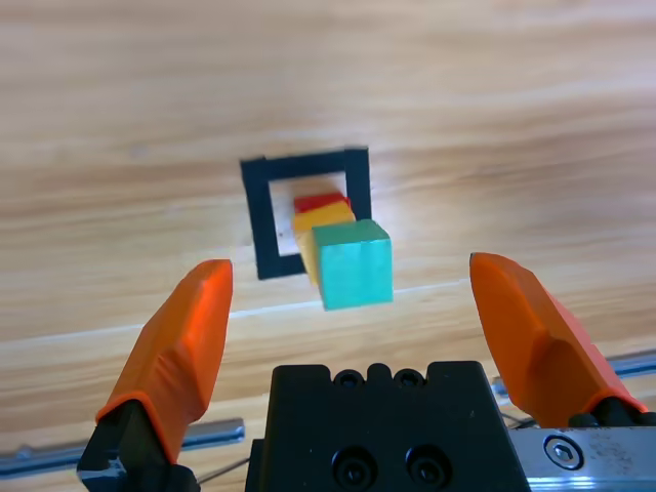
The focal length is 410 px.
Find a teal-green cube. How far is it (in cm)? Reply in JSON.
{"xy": [354, 250], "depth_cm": 22.3}
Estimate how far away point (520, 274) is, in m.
0.116
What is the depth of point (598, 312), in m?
0.404
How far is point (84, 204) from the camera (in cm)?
31.3
